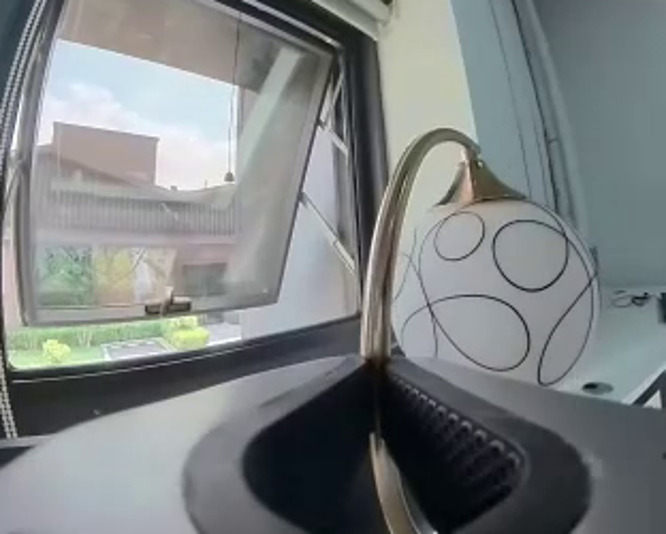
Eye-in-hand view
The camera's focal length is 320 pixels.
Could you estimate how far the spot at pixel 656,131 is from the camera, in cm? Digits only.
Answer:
107.3
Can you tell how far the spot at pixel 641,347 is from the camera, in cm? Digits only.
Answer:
66.0
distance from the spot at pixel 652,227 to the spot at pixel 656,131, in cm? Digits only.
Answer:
51.1
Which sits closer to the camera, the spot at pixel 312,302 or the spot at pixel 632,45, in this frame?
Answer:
spot at pixel 312,302
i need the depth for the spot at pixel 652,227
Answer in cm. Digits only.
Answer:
117.3
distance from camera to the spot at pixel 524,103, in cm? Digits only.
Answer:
102.7
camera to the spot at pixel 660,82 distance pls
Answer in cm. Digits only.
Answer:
99.2
